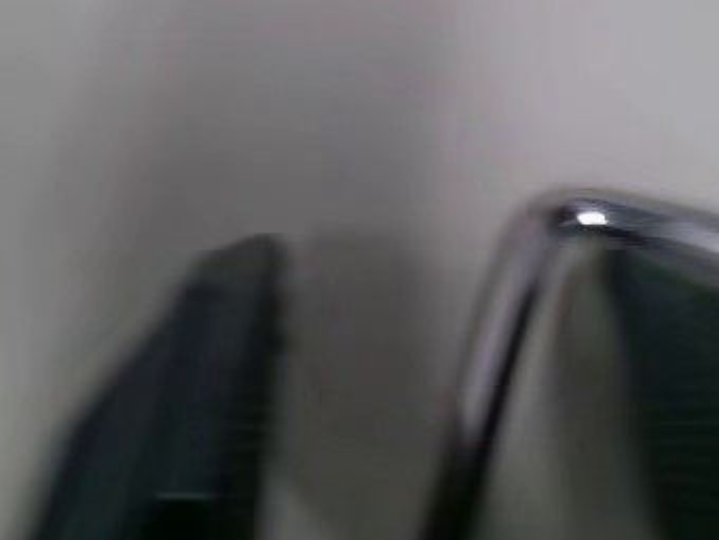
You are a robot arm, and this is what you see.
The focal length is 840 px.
Can you tell how far pixel column 658, row 517 is from the camera?
a) 1.0 centimeters b) 8.0 centimeters c) 4.0 centimeters d) 2.0 centimeters
b
what's the gap in depth from pixel column 349, row 536 to pixel column 390, row 43
2.1 centimeters
Tell me the distance from the viewpoint to the loose hex key located at column 502, row 344.
a) 43.9 centimeters b) 9.5 centimeters c) 94.4 centimeters d) 20.4 centimeters
b
